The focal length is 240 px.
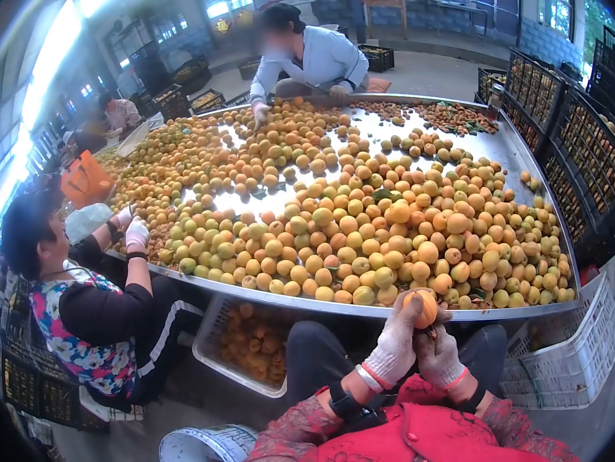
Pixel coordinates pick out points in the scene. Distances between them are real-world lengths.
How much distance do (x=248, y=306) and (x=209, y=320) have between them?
15.7 centimetres

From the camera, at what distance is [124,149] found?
124.8 centimetres

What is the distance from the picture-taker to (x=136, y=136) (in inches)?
51.60

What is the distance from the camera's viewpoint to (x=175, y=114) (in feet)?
6.026

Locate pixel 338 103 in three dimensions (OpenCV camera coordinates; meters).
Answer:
(0.155, -0.658, 1.086)

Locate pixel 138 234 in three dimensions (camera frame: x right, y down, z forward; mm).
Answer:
(-558, 14, 636)

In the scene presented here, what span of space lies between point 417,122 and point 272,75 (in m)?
0.805

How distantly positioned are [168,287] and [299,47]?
1.210 metres

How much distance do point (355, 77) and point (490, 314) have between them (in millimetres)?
1202

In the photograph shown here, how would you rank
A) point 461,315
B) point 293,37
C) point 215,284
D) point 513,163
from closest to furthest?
point 461,315 → point 215,284 → point 513,163 → point 293,37

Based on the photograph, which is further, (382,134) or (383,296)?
(382,134)

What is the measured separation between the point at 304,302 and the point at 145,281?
1.487ft

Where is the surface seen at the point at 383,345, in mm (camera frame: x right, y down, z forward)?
(102, 156, 284)

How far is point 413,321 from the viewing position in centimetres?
27.2

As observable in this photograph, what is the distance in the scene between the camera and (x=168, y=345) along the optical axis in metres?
0.599

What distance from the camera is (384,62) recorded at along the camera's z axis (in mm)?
2130

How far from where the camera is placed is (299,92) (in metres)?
1.255

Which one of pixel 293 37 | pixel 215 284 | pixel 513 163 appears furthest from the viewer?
pixel 293 37

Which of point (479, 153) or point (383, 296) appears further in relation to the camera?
point (479, 153)

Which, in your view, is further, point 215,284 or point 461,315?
point 215,284

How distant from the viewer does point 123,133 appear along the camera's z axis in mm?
1662

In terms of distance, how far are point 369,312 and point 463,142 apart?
819 mm

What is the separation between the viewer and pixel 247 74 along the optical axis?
2.624 metres
